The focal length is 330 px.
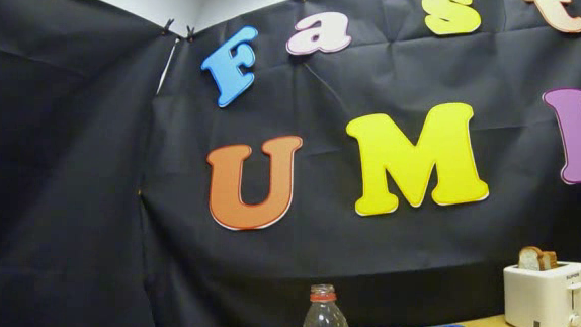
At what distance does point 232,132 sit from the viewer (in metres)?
0.965

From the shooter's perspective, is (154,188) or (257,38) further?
(257,38)

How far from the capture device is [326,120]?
0.866 metres

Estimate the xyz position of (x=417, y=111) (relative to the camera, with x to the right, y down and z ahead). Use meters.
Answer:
(0.316, -0.158, 0.774)

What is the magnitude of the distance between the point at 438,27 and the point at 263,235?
2.839ft

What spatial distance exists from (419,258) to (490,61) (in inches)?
26.50

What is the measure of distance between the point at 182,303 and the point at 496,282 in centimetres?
83.6

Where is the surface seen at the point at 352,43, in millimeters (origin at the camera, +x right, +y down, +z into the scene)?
(173, -438, 950)

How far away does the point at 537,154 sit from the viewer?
0.629m

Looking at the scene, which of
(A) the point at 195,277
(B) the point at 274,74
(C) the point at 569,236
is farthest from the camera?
(B) the point at 274,74

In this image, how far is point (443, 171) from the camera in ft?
2.296

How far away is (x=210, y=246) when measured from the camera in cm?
80.8

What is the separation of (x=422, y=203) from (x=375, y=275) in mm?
220

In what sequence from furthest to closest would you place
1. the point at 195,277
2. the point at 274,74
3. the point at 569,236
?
the point at 274,74 → the point at 195,277 → the point at 569,236

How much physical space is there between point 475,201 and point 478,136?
19.7 centimetres

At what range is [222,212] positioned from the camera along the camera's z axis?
33.16 inches

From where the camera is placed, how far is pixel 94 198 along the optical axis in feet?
2.592

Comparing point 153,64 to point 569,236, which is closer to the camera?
point 569,236

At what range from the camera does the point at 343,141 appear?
0.821m

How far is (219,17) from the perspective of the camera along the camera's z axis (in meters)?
1.417

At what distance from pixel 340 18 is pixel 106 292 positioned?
3.848 ft

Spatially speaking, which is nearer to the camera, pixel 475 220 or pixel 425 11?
pixel 475 220

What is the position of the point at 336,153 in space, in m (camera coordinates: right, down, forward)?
(0.115, -0.030, 0.812)
